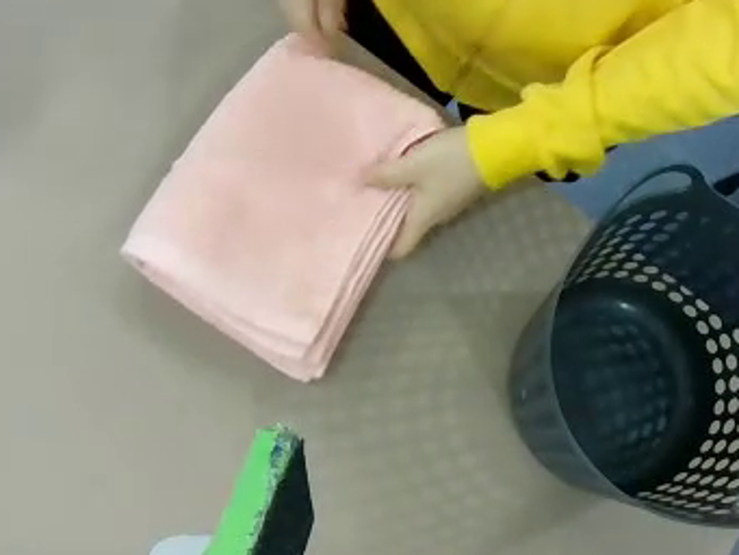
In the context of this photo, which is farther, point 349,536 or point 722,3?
point 349,536

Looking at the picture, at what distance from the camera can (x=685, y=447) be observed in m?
0.677

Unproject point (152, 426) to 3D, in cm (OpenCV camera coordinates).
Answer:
(-19.1, 12.8, 66.1)

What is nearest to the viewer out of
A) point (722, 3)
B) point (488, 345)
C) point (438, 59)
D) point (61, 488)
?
point (722, 3)

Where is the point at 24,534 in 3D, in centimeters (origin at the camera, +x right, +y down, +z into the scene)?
(-30.9, 22.3, 62.4)

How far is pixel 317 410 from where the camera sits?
67.9cm

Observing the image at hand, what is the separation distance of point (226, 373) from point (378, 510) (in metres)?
0.176

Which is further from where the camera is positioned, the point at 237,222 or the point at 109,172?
the point at 109,172

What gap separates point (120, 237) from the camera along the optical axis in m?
0.697

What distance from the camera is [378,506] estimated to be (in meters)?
0.665

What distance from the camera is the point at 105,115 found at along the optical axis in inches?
28.43

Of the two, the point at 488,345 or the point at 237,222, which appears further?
the point at 488,345

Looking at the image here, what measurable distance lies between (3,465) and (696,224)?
2.048 feet

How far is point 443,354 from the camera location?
0.704 meters

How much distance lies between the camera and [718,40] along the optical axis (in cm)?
51.8

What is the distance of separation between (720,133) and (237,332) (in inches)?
62.01

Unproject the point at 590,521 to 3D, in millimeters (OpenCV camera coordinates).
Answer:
(197, 226, 679)

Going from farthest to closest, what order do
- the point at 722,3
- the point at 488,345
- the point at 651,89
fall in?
the point at 488,345 → the point at 651,89 → the point at 722,3

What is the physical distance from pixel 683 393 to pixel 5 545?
64.5cm

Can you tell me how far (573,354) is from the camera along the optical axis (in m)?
0.716

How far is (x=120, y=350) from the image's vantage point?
0.673m

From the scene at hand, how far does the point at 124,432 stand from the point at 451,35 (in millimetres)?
478

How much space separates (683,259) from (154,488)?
1.631ft
